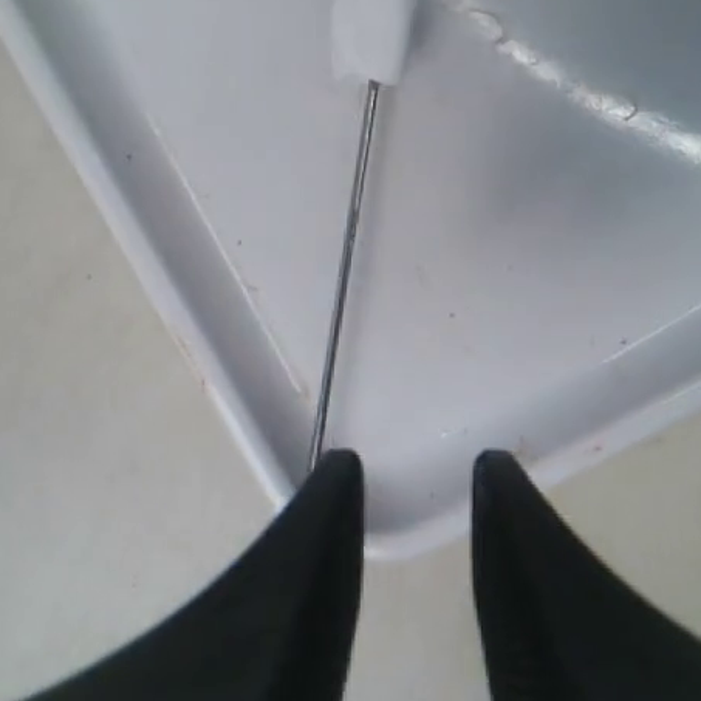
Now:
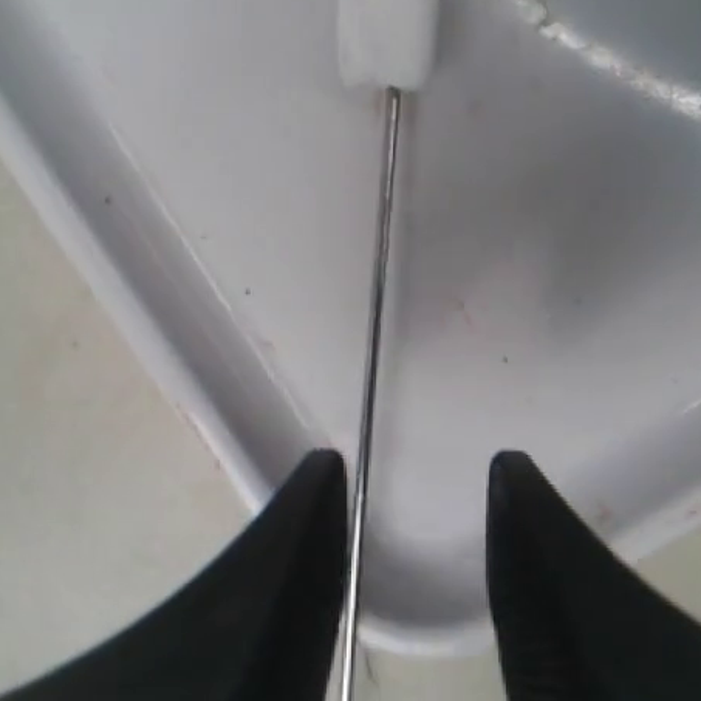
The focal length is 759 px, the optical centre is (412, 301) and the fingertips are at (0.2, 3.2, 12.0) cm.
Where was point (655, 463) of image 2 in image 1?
[569, 408]
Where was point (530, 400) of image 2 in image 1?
[470, 352]
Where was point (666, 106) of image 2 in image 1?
[596, 115]
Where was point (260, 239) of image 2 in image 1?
[255, 200]
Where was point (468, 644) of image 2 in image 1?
[415, 546]
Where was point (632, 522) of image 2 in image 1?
[547, 453]
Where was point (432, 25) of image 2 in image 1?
[408, 33]
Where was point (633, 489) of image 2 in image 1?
[550, 428]
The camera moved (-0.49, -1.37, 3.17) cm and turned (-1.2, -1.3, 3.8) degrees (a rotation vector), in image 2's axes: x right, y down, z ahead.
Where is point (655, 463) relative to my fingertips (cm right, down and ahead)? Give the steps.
Match in image 1: (569, 408)
Lens distortion: small
With the camera's turn undone = (569, 408) rotated by (1.2, 1.3, -3.8) degrees = (593, 381)
Parallax in y = 381 - 463 = -82 px
Pixels from centre = 381 - 301 = 80 px
Depth = (focal length * move down - pixels from centre * move ahead) / parallax = (759 * (-1.37) - 80 * 3.17) / (-82) = (-1039.83 - 253.6) / (-82) = -1293.43 / (-82) = 15.8 cm
Right of the camera = (x - centre x) * depth / focal length = (655 - 412) * 15.8 / 759 = 5.1 cm
Down from the camera = (y - centre y) * depth / focal length = (463 - 301) * 15.8 / 759 = 3.4 cm
From the fingertips = (right, down, depth) - fingertips = (5.1, 3.4, 15.8) - (0.2, 3.2, 12.0) = (4.9, 0.2, 3.8) cm
Between the fingers? no
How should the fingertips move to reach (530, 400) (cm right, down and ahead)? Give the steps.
Match in image 1: (470, 352)
Lens distortion: small
With the camera's turn undone = (470, 352) rotated by (1.2, 1.3, -3.8) degrees = (490, 332)
Parallax in y = 332 - 400 = -68 px
Pixels from centre = 332 - 301 = 31 px
Depth = (focal length * move down - pixels from centre * move ahead) / parallax = (759 * (-1.37) - 31 * 3.17) / (-68) = (-1039.83 - 98.27) / (-68) = -1138.1 / (-68) = 16.7 cm
Right of the camera = (x - centre x) * depth / focal length = (530 - 412) * 16.7 / 759 = 2.6 cm
Down from the camera = (y - centre y) * depth / focal length = (400 - 301) * 16.7 / 759 = 2.2 cm
From the fingertips = (right, down, depth) - fingertips = (2.6, 2.2, 16.7) - (0.2, 3.2, 12.0) = (2.4, -1.0, 4.7) cm
Between the fingers? no
